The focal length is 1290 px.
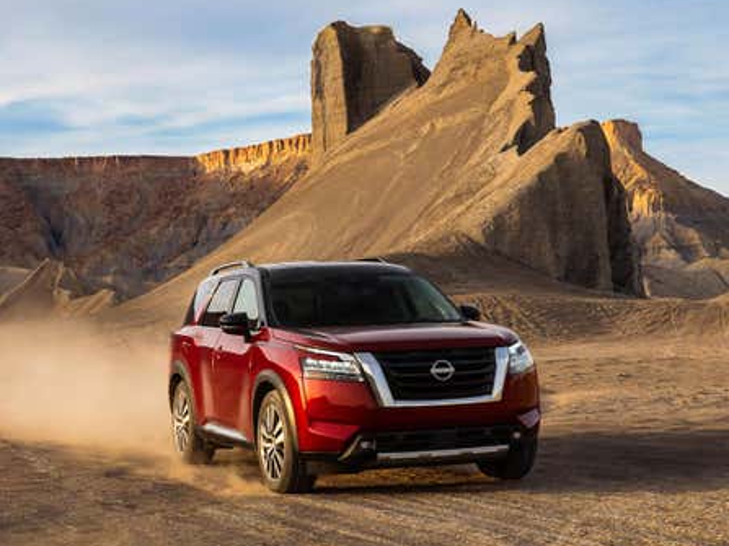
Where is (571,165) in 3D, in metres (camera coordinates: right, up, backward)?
(7.45, 3.87, -46.39)

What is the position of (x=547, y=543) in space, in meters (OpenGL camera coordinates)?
(1.00, -1.48, -7.03)

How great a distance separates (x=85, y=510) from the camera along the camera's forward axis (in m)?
8.77

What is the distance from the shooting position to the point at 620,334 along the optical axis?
3285cm

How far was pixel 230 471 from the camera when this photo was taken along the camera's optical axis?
10866 millimetres

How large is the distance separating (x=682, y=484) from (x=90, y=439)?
23.5 ft

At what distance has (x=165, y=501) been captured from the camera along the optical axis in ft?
30.0

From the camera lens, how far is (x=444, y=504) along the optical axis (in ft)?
28.0

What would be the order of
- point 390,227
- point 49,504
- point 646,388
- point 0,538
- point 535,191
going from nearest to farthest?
point 0,538 < point 49,504 < point 646,388 < point 535,191 < point 390,227

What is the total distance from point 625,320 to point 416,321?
993 inches

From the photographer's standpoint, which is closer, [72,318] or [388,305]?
[388,305]

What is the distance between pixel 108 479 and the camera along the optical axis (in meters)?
10.5

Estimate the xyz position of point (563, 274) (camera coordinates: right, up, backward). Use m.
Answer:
(7.10, -0.06, -46.04)

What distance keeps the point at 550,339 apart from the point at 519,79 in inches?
1084

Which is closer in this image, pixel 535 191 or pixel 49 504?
pixel 49 504

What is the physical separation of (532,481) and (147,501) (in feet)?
9.24

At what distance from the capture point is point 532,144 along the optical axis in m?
53.0

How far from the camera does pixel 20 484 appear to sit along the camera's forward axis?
10214mm

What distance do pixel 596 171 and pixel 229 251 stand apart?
2338cm

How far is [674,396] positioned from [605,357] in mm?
8182

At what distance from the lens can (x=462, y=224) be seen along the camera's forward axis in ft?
153

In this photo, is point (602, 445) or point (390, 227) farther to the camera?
point (390, 227)

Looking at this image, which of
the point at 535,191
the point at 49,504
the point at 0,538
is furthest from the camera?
the point at 535,191
